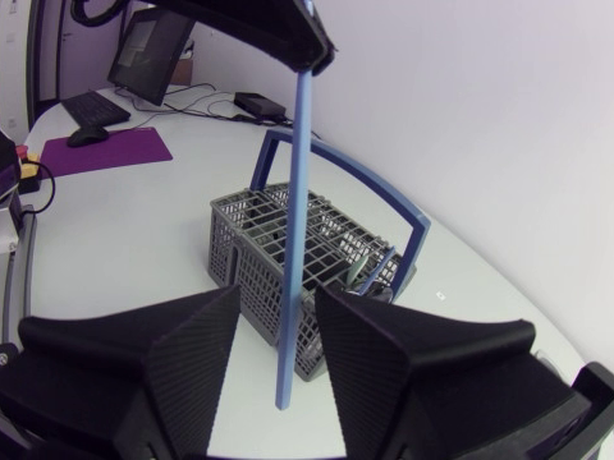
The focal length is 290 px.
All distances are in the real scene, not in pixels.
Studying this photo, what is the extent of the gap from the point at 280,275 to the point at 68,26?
4730 mm

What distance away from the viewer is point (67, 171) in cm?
47.3

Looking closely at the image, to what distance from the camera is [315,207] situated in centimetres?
38.5

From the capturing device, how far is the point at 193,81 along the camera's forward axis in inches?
74.76

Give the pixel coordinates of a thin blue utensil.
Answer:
[293, 230]

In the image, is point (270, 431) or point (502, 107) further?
point (502, 107)

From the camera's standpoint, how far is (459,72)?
59.0cm

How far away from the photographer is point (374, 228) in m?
0.620

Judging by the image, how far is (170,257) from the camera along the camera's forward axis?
1.296ft

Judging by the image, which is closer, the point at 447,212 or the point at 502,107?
the point at 502,107

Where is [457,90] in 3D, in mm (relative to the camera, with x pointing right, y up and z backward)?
(395, 350, -613)

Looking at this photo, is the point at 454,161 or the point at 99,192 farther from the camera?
the point at 454,161

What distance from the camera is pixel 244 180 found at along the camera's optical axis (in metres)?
0.638

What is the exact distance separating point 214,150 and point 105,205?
35.9cm

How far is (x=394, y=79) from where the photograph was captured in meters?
0.743

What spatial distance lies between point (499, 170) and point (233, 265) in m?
0.639

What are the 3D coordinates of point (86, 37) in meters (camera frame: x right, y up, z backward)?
(-3.036, 2.691, -2.496)

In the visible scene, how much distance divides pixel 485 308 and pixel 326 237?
1.325 feet
